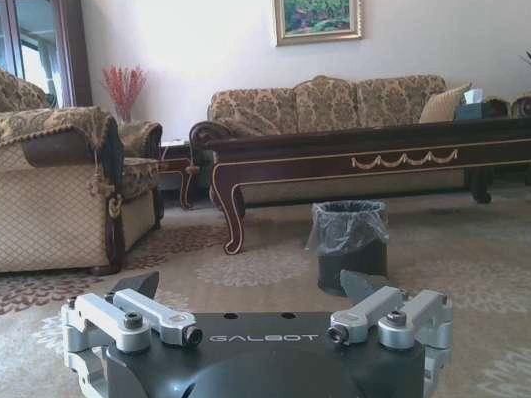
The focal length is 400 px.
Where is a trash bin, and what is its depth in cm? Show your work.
Pixel: (350, 237)
Edge pixels: (311, 249), (385, 245)
Span in the image = √((385 − 311)² + (249 − 245)²) = 74 px
Physical span ≈ 21.8 cm
Depth = focal length × physical span ÷ span in the image = 400 × 21.8 ÷ 74 = 117.8 cm
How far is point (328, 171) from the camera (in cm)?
168.4
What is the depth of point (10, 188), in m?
1.516
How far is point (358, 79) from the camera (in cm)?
366.9
